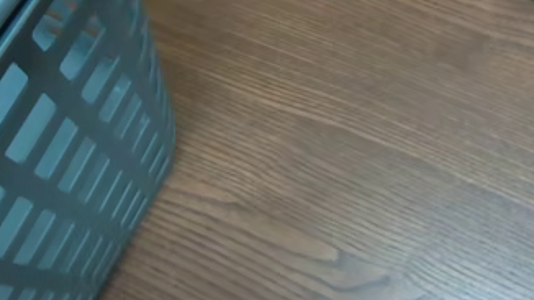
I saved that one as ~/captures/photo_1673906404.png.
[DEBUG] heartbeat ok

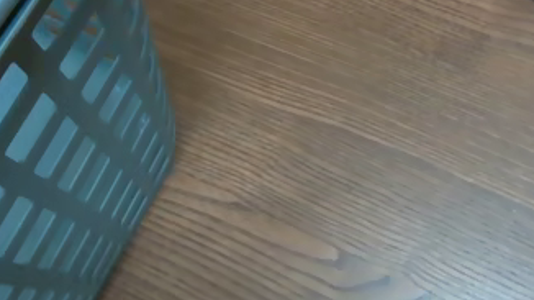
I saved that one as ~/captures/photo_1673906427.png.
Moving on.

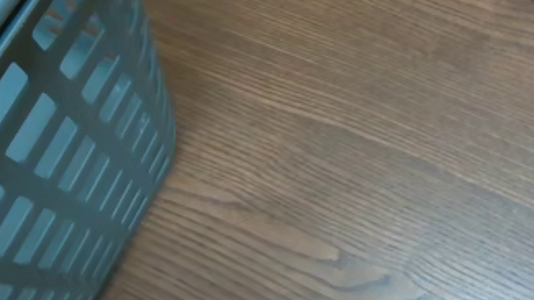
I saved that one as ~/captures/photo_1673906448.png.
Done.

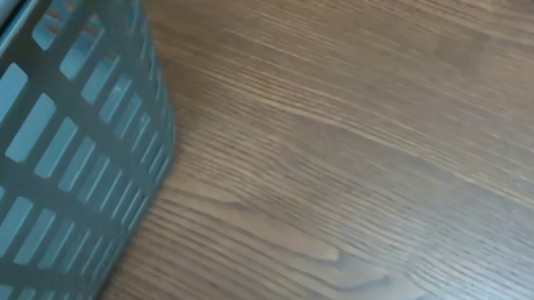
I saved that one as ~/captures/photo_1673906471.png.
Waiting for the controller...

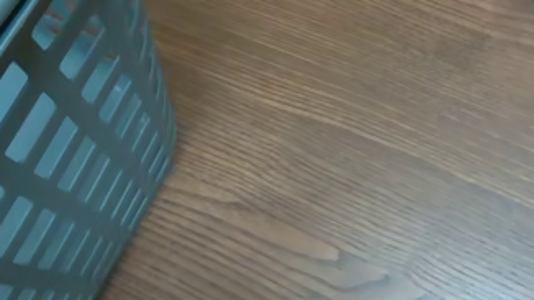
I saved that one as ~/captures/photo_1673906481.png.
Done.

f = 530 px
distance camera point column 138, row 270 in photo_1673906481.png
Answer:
Approximately 38.6 cm.
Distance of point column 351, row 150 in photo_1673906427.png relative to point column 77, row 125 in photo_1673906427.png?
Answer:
Around 22.1 cm, point to point.
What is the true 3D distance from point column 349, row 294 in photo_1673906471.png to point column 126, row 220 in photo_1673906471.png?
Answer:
approx 16.3 cm
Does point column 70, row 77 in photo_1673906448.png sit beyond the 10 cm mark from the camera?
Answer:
yes
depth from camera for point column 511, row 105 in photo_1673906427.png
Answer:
Around 41.3 cm.
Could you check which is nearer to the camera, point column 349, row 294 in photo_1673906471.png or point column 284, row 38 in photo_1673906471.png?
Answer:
Point column 349, row 294 in photo_1673906471.png, I think.
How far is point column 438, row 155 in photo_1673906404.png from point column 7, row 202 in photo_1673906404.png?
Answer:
I get 30.0 cm.
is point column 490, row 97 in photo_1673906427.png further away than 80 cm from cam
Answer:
no
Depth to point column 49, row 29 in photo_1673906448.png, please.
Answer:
About 21.0 cm.
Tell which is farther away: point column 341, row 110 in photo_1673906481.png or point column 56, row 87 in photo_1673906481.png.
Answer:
Point column 341, row 110 in photo_1673906481.png is further.
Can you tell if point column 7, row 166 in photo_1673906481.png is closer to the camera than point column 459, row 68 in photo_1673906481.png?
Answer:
yes
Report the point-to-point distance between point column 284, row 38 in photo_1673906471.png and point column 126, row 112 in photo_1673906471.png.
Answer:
My estimate is 19.4 cm.
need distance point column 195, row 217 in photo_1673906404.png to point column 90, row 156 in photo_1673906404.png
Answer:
Roughly 13.8 cm.
